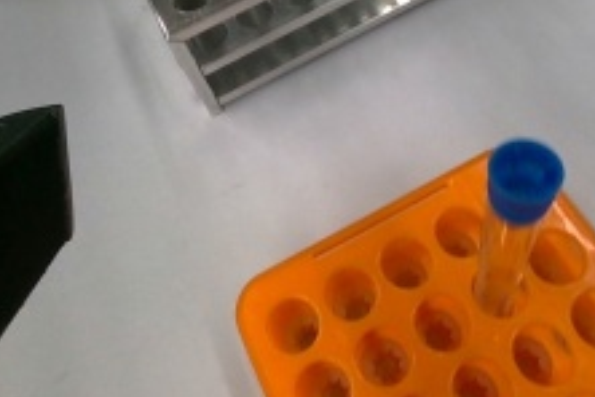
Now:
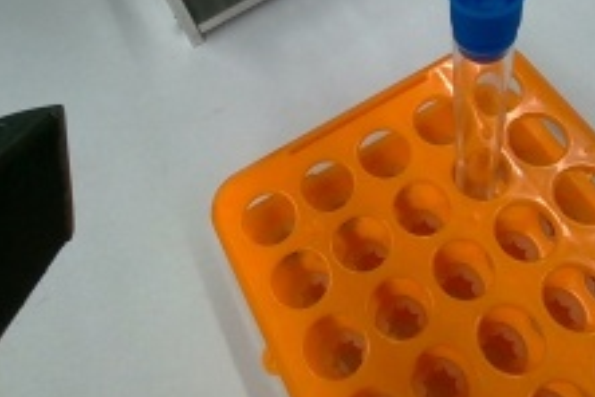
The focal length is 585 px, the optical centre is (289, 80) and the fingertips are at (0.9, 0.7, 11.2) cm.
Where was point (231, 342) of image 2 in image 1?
out of view
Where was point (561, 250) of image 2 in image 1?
[578, 377]
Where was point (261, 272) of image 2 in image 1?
[285, 381]
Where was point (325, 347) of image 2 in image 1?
out of view
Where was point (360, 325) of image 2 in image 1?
out of view
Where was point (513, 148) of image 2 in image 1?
[534, 266]
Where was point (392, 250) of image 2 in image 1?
[413, 366]
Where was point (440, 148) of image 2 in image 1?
[461, 261]
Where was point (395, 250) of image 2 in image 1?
[416, 366]
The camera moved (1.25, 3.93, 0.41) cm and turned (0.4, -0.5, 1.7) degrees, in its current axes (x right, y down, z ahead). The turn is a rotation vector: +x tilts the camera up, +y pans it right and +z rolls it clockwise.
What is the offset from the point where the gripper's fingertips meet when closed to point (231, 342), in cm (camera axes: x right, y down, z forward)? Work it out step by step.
Same point in image 1: out of view, so can't triangulate
Depth by eye ≈ 22.4 cm
Right of the camera = (x − centre x) × depth ÷ focal length = (231 − 289) × 22.4 ÷ 585 = -2.2 cm
Down from the camera = (y − centre y) × depth ÷ focal length = (342 − 80) × 22.4 ÷ 585 = 10.0 cm
Offset = (right, down, depth) − fingertips = (-2.2, 10.0, 22.4) − (0.9, 0.7, 11.2) = (-3.1, 9.3, 11.2) cm
If I closed now, would that point be between the fingertips? no
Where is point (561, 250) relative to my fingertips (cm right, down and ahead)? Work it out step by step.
Same point in image 1: (578, 377)
Lens distortion: small
Without the rotation = (578, 377) rotated by (-0.4, 0.5, -1.7) degrees = (594, 375)
Shift in y = 375 − 250 = 125 px
Pixels from centre = 375 − 80 = 295 px
Depth = (focal length × move down − pixels from centre × move ahead) ÷ shift = (585 × 3.93 − 295 × 0.41) ÷ 125 = (2299.05 − 120.95) ÷ 125 = 2178.1 ÷ 125 = 17.4 cm
Right of the camera = (x − centre x) × depth ÷ focal length = (561 − 289) × 17.4 ÷ 585 = 8.1 cm
Down from the camera = (y − centre y) × depth ÷ focal length = (250 − 80) × 17.4 ÷ 585 = 5.1 cm
Offset = (right, down, depth) − fingertips = (8.1, 5.1, 17.4) − (0.9, 0.7, 11.2) = (7.2, 4.4, 6.2) cm
If I closed now, would that point be between the fingertips? no
